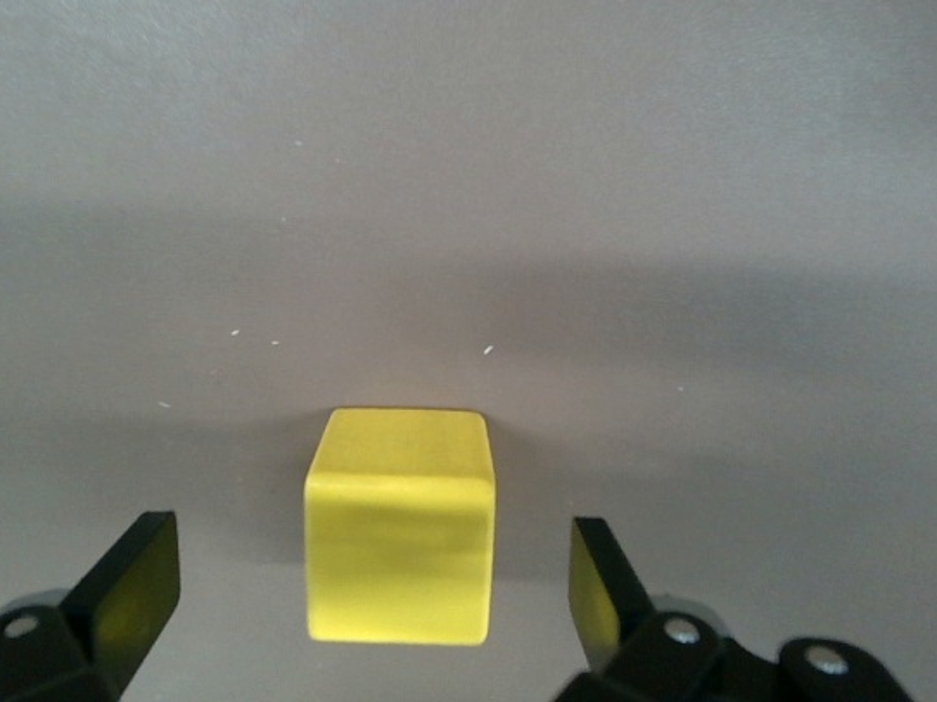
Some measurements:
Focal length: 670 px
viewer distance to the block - 17 cm
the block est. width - 5 cm
